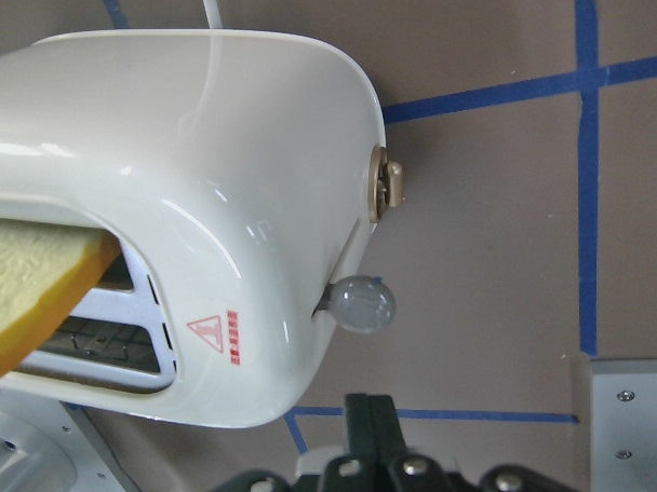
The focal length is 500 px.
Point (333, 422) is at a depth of 43.3 cm.
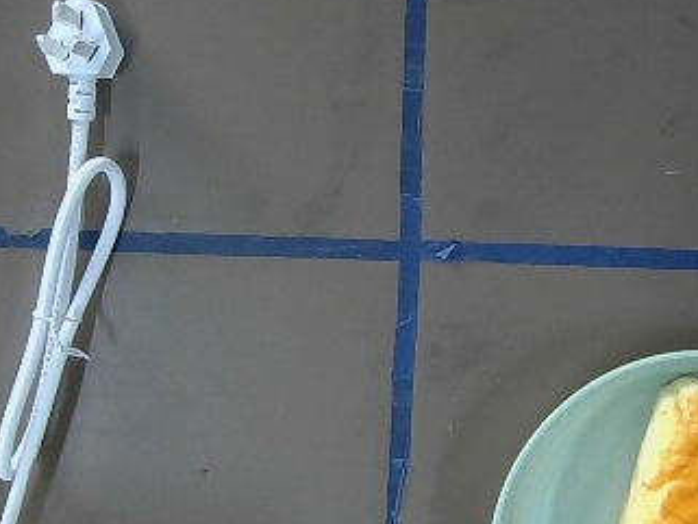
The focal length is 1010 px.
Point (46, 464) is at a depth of 50.2 cm.
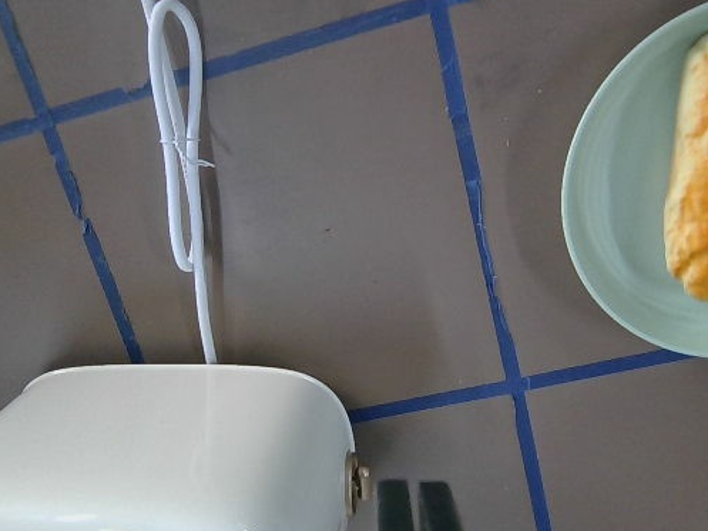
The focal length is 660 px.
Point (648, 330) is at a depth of 38.3 cm.
